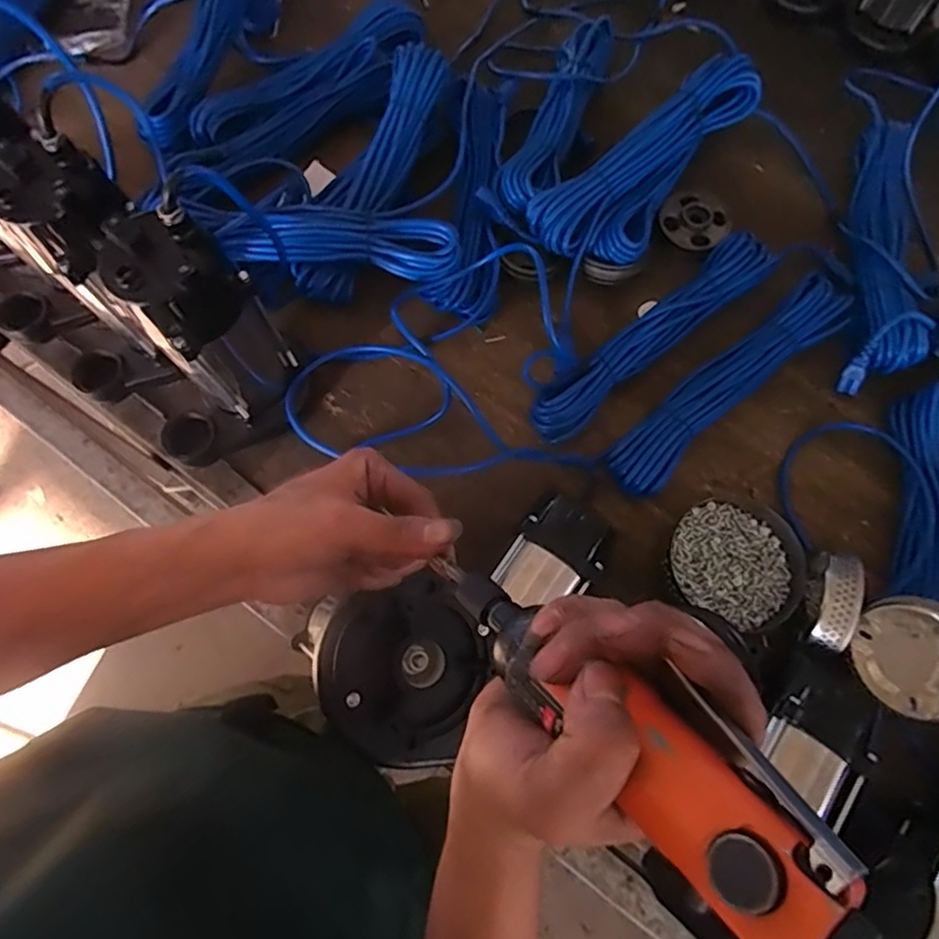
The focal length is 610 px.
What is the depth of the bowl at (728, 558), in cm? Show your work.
Edge pixels: (666, 566), (807, 566)
Real span: about 14.5 cm
Span in pixels = 807 - 666 = 141 px
Distance from the camera = focal length * real span / span in pixels = 610 * 14.5 / 141 = 62.7 cm
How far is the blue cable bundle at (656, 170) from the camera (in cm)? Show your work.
Edge pixels: (544, 248), (760, 78)
Real span: about 32.6 cm
Span in pixels = sqrt((760 - 544)^2 + (248 - 78)^2) = 275 px
Distance from the camera = focal length * real span / span in pixels = 610 * 32.6 / 275 = 72.3 cm
